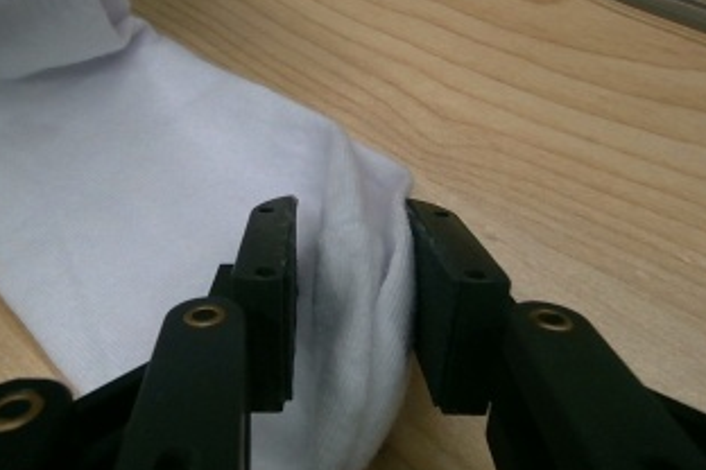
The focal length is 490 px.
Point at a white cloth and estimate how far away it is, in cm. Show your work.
Pixel: (91, 154)
Edge pixels: (20, 315), (207, 66)
Span in the image = sqrt((207 - 20)^2 + (315 - 66)^2) = 311 px
Actual span: about 7.9 cm
Distance from the camera = focal length * actual span / span in the image = 490 * 7.9 / 311 = 12.4 cm
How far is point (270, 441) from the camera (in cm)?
8.6
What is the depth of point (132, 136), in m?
0.127
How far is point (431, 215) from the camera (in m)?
0.092
